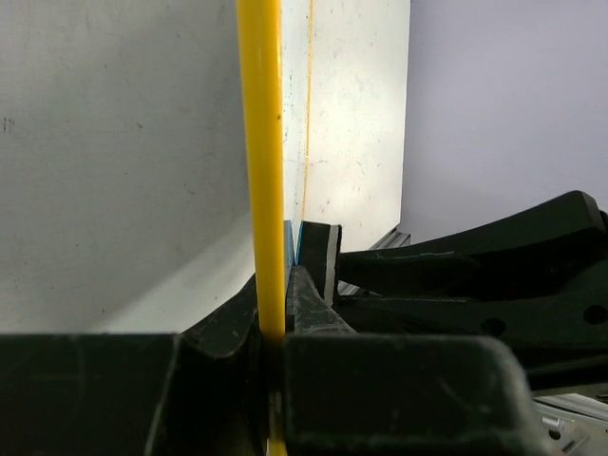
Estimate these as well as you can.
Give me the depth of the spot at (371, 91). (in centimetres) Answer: 52.2
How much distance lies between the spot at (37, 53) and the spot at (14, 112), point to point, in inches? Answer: 1.1
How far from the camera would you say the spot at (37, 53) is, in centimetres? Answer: 16.4
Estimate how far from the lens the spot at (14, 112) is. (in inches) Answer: 6.3
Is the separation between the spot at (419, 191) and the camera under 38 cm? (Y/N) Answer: N
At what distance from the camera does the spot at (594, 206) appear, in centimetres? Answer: 15.6
